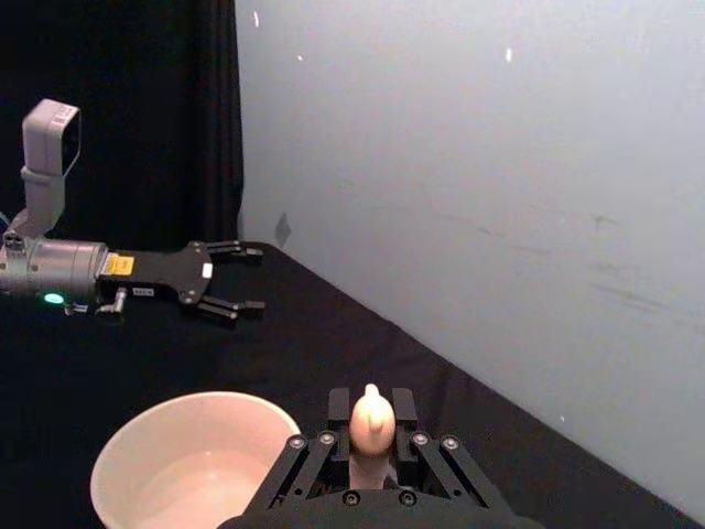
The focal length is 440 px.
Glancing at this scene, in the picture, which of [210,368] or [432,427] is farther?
[210,368]

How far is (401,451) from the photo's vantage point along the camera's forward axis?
0.450 ft

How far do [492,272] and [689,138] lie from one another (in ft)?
0.71

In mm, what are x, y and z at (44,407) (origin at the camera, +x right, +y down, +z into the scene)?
(-299, 140, 421)

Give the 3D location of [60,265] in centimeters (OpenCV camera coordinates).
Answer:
(-25.2, 0.0, 37.4)

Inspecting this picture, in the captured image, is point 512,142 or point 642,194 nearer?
point 642,194

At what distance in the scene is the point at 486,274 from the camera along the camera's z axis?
49.8 cm

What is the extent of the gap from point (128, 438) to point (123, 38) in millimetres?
837

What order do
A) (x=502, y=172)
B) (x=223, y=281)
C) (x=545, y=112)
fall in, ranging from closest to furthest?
(x=545, y=112) → (x=502, y=172) → (x=223, y=281)

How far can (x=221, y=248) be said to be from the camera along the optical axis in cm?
45.9

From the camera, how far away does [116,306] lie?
0.38 meters

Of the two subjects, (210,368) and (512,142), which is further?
(210,368)

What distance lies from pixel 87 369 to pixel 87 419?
0.302ft

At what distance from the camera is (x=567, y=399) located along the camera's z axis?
0.43 metres

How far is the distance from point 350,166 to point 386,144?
0.09 m

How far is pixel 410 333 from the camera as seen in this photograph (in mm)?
615

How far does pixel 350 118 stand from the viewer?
66.4 centimetres

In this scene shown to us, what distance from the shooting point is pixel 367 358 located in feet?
1.78

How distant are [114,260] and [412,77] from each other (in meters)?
0.41

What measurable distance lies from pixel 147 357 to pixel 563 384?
46.5 cm

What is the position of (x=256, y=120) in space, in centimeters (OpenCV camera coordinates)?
(-20.2, -31.0, 93.1)

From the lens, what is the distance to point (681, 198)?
1.098 ft

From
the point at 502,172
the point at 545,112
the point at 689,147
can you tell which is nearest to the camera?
the point at 689,147
